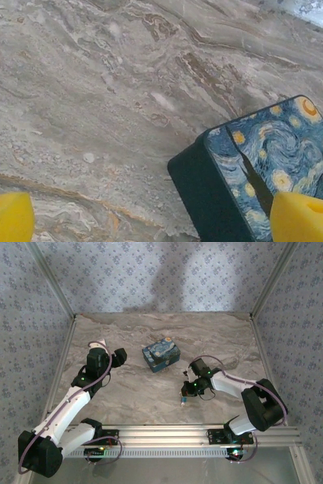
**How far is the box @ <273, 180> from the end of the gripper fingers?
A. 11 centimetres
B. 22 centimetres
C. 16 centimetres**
B. 22 centimetres

